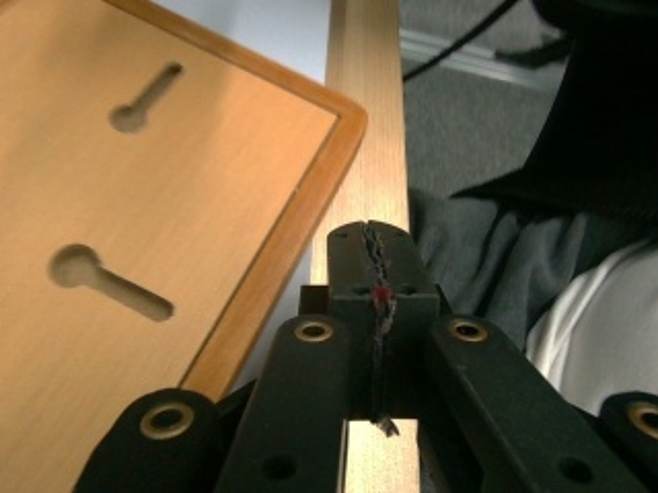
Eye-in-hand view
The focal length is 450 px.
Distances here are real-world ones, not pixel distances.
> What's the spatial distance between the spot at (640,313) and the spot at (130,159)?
8.0 in
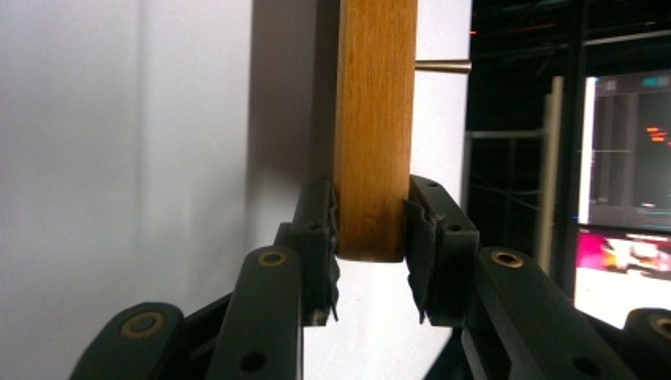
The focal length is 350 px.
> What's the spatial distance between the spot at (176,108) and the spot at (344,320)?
6.3 in
